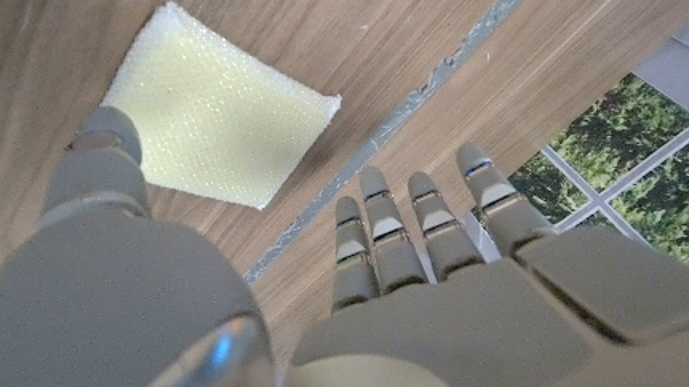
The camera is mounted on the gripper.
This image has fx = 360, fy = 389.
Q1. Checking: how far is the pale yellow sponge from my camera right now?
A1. 18.2 cm

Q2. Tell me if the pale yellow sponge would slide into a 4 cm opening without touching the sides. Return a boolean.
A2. false

